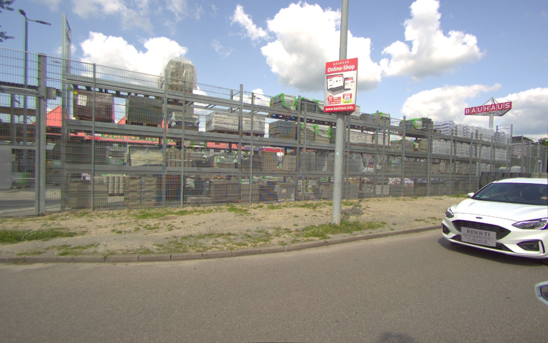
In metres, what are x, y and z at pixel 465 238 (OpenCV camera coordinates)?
(3.76, 1.23, 5.58)

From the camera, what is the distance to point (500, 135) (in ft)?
74.5

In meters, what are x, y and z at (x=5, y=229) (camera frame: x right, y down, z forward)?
(-5.14, 1.01, 5.34)

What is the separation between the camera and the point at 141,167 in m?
9.16

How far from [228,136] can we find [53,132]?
206 inches

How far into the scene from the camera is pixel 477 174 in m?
19.4

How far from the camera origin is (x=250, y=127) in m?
10.7

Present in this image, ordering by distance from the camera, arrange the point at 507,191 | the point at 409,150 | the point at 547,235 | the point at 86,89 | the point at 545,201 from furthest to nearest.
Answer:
the point at 409,150 > the point at 86,89 > the point at 507,191 > the point at 545,201 > the point at 547,235

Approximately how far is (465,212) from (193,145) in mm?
14587

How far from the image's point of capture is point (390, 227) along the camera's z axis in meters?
7.15

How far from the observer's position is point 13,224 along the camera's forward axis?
624 cm

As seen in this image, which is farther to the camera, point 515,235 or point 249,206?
point 249,206

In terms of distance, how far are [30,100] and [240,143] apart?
693 centimetres

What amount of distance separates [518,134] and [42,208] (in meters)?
30.3

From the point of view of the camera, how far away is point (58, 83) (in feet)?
26.4

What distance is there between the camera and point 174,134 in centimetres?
977

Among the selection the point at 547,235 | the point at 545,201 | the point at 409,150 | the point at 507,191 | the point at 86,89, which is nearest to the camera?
the point at 547,235

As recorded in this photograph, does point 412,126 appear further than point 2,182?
Yes

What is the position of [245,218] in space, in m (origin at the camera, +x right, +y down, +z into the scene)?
(-0.83, 1.18, 7.72)

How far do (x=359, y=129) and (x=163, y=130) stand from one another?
10685 mm

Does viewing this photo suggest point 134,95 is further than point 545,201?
Yes

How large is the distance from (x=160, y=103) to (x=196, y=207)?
3.49 meters

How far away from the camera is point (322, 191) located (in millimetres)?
13486
